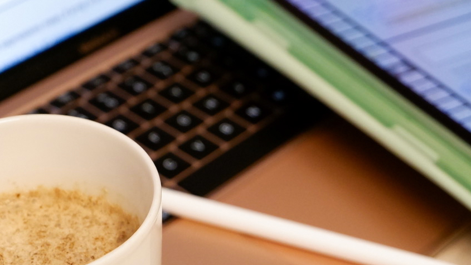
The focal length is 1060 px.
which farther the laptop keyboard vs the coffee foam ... the laptop keyboard
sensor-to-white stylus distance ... 16.7 inches
